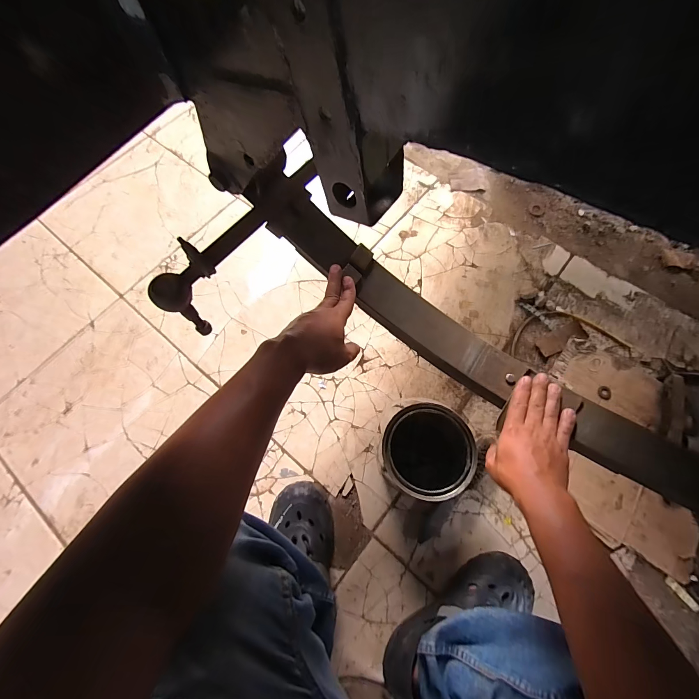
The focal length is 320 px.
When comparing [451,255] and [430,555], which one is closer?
[430,555]

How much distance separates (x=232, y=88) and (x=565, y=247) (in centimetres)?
85.0

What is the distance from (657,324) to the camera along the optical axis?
28.80 inches

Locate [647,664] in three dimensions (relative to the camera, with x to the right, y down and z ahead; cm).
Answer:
(21.1, 22.3, 23.0)

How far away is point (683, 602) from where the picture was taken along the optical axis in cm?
57.1

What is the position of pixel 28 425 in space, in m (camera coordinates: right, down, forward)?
(-0.694, 0.164, 0.701)

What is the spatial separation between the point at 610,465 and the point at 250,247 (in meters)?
0.854

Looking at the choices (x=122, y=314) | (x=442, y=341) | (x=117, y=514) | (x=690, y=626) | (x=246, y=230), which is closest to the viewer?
(x=117, y=514)

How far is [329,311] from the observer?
1.264 feet

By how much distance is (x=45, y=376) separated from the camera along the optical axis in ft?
2.469

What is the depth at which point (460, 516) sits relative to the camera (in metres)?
0.621

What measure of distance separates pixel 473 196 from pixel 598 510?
78.4 centimetres

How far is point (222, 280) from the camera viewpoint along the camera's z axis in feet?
2.705

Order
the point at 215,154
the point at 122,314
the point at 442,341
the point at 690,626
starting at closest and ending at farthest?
the point at 215,154 < the point at 442,341 < the point at 690,626 < the point at 122,314

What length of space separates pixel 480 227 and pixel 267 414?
794mm

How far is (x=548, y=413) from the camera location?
0.426 metres

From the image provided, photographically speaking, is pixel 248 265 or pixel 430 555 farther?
pixel 248 265

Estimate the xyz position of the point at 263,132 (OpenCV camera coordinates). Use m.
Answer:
(-0.074, -0.186, 0.278)

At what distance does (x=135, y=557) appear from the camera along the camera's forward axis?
0.180 metres

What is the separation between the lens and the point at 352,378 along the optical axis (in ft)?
2.391

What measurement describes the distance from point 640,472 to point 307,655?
43.7cm

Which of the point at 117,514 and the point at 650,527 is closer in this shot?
the point at 117,514

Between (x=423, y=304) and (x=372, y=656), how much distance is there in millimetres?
588
